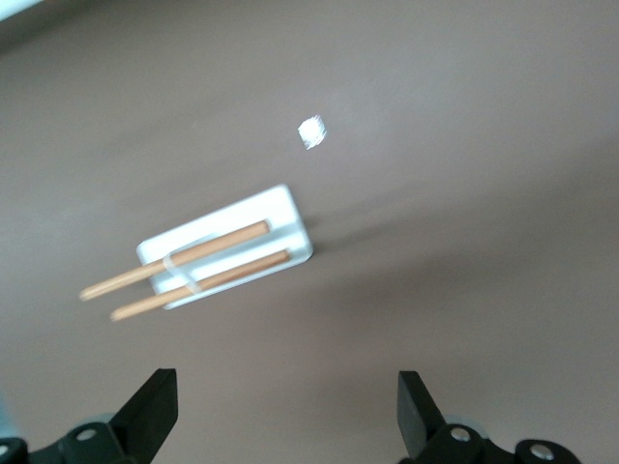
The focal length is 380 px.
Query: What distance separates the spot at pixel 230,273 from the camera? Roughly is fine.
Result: 17 inches
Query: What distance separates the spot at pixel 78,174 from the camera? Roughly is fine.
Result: 21 inches
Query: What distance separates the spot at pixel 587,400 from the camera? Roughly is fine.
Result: 19 inches
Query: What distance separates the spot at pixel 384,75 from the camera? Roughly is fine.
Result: 18 inches
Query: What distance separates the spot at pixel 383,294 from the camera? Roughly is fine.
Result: 20 inches
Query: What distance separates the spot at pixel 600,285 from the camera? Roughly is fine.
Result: 18 inches
